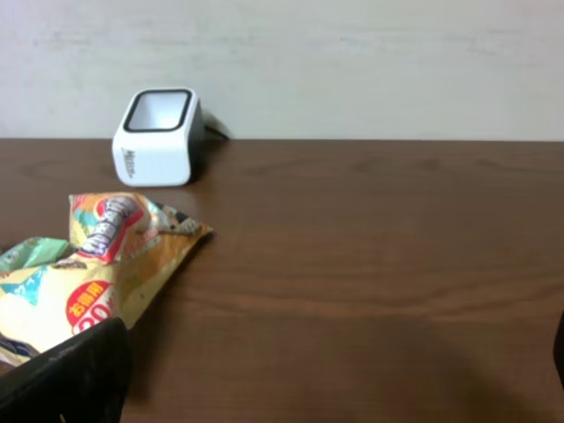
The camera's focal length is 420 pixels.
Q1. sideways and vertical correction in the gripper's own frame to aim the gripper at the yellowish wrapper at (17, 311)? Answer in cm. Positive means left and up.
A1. (+17.6, -7.7)

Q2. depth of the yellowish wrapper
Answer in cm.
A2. 22.6

